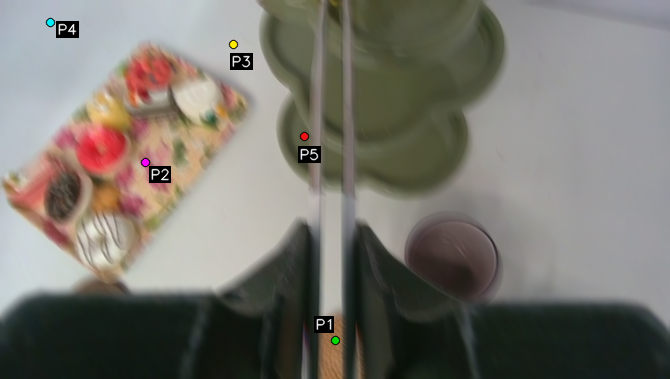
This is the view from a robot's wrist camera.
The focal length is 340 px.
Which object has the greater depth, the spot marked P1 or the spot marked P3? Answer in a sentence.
Of the spot marked P1 and the spot marked P3, the more distant from the viewpoint is the spot marked P3.
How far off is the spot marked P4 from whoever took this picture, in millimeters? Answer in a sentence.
The spot marked P4 appears at a camera distance of 564 millimeters.
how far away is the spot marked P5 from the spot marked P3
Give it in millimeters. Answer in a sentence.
A string stretched from the spot marked P3 to the spot marked P5 would measure 200 millimeters.
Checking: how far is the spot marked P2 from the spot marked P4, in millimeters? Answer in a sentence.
The segment joining the spot marked P2 and the spot marked P4 has a length of 328 millimeters.
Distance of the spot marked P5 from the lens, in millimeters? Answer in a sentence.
Measured from the camera, the spot marked P5 is 460 millimeters away.
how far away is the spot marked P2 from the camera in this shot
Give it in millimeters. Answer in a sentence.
Along the camera's viewing axis, the spot marked P2 is 472 millimeters out.
